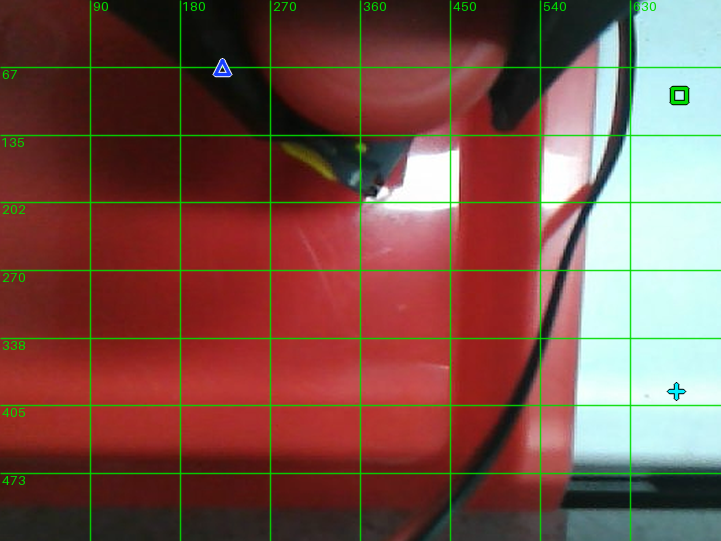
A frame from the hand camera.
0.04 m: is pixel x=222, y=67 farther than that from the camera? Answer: Yes.
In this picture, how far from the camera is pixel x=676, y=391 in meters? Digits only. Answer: 0.192
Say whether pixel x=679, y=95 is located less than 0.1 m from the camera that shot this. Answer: No.
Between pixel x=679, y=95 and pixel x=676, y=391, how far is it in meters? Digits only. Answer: 0.084
